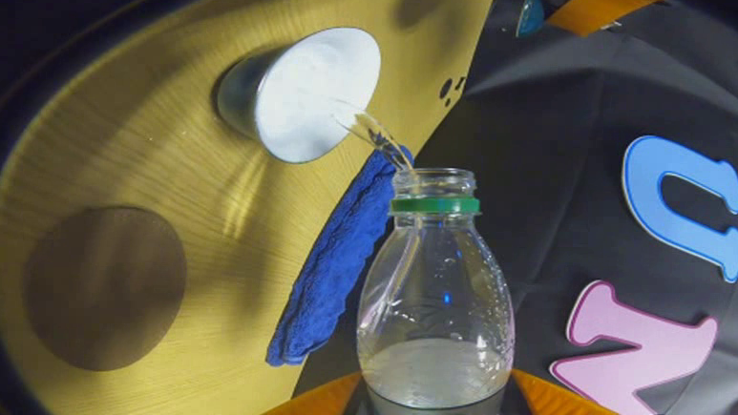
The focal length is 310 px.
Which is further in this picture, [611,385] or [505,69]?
[505,69]

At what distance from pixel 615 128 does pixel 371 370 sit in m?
0.580

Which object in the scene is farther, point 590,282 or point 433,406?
point 590,282

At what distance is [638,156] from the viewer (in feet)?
1.248

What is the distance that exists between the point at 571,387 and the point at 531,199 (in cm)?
39.7

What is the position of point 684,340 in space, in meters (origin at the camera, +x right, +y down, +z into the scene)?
(0.545, 0.237, 0.261)

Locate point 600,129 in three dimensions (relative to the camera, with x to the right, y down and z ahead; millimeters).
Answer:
(395, -187, 417)

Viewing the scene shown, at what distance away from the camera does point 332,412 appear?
8.8cm

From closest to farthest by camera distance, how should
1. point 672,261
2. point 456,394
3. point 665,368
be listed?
point 456,394
point 665,368
point 672,261

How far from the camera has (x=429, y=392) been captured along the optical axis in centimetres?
8.5

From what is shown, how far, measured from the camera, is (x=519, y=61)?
0.482m

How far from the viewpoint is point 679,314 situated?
0.978 feet

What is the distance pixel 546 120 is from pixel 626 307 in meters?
0.411

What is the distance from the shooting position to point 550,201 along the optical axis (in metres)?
0.486

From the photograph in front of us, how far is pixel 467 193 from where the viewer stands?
3.99 inches

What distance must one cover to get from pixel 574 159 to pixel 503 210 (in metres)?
0.177

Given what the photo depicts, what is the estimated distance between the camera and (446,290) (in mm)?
91

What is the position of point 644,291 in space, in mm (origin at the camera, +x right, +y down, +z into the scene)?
(486, 148, 354)

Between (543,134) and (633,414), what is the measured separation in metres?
0.633

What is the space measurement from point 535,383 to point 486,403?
0.027m

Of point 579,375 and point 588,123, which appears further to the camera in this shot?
point 588,123

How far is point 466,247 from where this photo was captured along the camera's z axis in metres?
0.098

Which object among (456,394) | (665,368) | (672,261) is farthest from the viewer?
(672,261)
